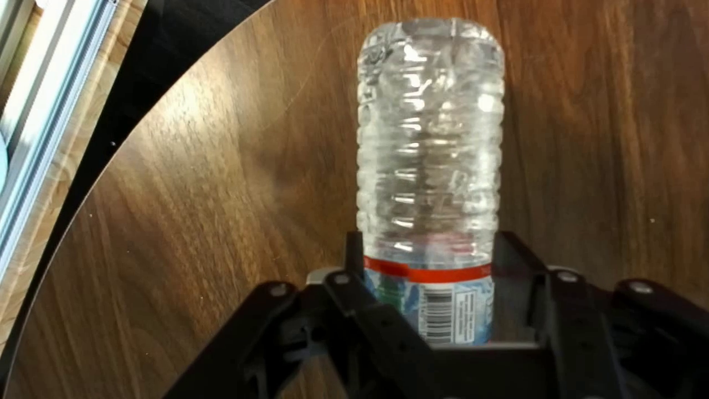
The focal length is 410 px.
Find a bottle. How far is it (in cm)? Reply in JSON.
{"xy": [432, 60], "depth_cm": 14.2}
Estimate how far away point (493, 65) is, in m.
0.150
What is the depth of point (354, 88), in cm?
20.8
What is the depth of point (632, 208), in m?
0.229
